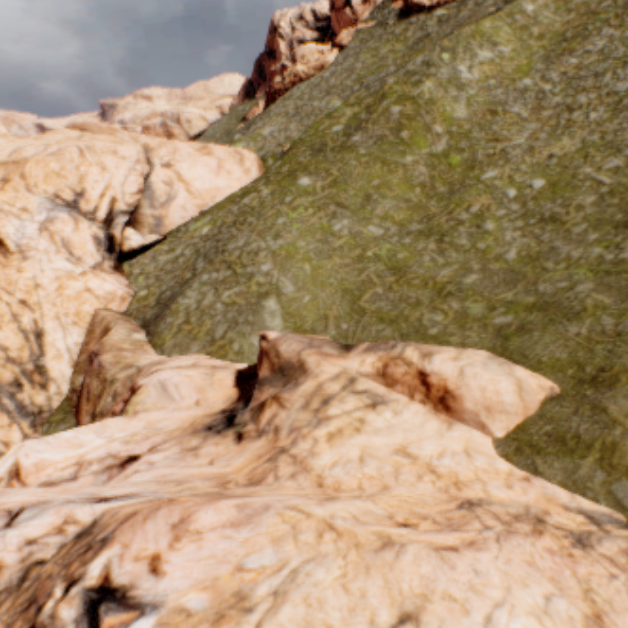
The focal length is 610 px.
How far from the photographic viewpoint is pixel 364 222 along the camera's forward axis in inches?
1371

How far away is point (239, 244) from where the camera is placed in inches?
1371

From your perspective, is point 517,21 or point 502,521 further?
point 517,21

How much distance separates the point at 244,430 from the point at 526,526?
982 centimetres

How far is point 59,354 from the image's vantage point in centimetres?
3303

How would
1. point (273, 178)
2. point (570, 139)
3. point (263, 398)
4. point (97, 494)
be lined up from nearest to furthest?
point (97, 494) → point (263, 398) → point (570, 139) → point (273, 178)

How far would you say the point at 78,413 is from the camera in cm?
2941

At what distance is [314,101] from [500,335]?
170 feet

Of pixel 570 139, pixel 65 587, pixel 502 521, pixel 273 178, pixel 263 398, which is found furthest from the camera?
pixel 273 178

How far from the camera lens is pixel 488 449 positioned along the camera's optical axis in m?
18.2

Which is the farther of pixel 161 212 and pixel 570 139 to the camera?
pixel 161 212

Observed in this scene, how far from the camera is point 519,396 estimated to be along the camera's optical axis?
61.5 ft

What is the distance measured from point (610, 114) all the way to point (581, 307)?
1873 centimetres

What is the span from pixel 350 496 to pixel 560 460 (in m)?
6.48

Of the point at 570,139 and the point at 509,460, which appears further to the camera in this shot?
the point at 570,139

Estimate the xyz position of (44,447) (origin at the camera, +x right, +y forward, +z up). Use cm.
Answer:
(-929, 2193, -461)

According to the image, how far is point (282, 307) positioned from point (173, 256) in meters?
12.9

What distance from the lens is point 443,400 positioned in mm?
19556

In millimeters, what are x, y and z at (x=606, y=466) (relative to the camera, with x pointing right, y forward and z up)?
(7719, 15502, -3997)

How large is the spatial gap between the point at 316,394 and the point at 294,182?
22496mm

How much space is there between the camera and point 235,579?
10.0m

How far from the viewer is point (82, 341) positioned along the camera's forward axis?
34.3 m

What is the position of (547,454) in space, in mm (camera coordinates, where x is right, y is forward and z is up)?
(6688, 16896, -4002)
